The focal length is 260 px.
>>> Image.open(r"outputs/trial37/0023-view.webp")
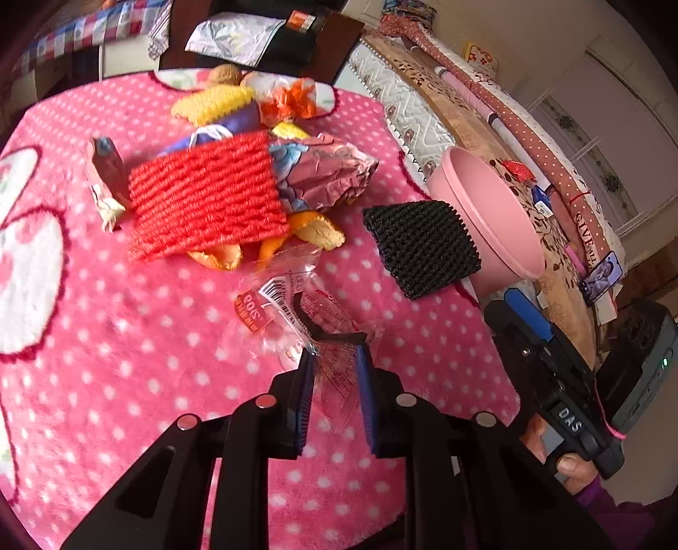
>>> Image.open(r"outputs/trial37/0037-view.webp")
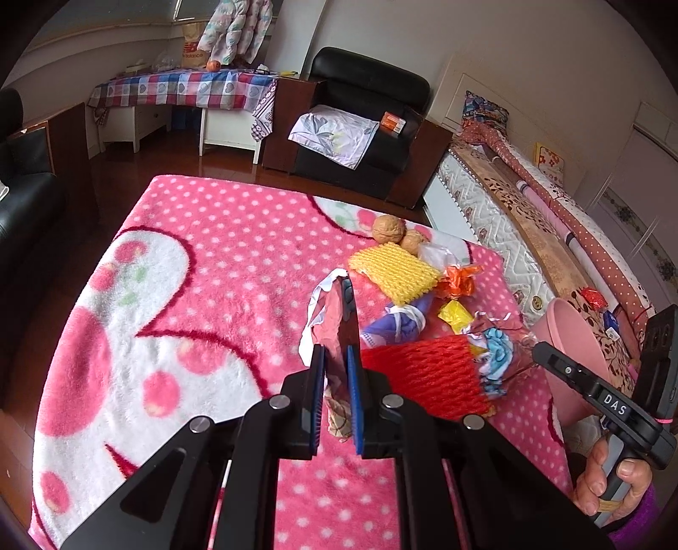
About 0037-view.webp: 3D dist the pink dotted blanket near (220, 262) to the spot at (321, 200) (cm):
15.0
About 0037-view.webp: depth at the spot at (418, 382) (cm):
16.0
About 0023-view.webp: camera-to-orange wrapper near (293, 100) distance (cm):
18.1
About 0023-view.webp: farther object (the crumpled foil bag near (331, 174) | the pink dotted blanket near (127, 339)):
crumpled foil bag
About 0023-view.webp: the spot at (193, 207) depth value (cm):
11.9
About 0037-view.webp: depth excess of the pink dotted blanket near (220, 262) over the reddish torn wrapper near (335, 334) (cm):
10.0
